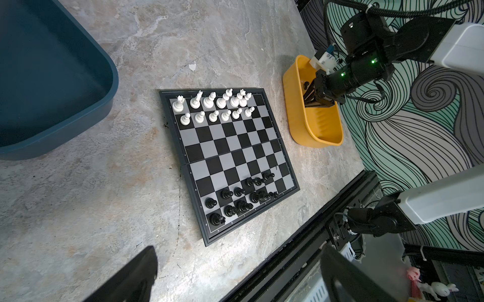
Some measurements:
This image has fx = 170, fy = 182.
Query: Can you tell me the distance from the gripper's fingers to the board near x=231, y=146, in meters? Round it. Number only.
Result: 0.25
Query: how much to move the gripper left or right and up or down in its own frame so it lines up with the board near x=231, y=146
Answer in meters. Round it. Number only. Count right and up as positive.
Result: [-0.01, -0.05]
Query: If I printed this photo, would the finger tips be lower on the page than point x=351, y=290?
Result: no
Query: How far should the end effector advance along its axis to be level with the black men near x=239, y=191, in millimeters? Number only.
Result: 189
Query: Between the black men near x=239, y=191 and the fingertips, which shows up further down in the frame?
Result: the fingertips
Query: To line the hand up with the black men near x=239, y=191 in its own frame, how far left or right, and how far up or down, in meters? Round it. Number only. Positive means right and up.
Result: [0.01, -0.11]
